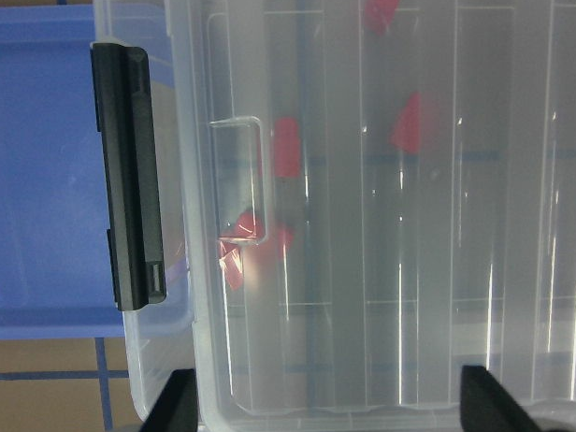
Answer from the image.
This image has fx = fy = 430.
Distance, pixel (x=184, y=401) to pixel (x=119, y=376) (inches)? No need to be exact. 17
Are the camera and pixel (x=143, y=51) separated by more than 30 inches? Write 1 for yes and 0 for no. 0
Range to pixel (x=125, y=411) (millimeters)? 513
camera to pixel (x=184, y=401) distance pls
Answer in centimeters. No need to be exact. 13
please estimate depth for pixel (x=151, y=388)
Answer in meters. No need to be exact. 0.32
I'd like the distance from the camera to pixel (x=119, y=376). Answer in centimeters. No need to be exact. 50
